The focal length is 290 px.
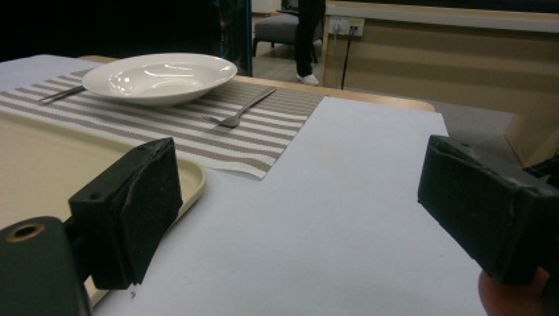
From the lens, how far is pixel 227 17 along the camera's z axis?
1.716 metres

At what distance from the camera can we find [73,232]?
0.211ft

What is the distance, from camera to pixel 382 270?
0.611 feet

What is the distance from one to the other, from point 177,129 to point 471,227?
32.5 centimetres

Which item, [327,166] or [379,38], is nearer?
[327,166]

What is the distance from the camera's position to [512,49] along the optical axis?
50.17 inches

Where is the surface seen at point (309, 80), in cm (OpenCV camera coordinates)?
(28.3, -72.3, 269.7)

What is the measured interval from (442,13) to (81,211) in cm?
161.5

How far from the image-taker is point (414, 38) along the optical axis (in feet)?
4.514

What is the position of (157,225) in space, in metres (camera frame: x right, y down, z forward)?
(-0.034, 0.019, 0.081)

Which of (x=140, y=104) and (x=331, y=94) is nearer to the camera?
(x=140, y=104)

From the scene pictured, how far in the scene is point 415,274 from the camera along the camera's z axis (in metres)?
0.184

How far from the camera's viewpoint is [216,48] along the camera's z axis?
1.617 metres

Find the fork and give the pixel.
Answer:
(230, 123)

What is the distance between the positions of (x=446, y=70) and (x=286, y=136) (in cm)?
139.5

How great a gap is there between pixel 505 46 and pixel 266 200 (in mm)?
1557

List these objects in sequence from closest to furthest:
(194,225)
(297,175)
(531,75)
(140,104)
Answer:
(194,225) < (297,175) < (140,104) < (531,75)

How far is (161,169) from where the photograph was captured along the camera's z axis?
0.084 m
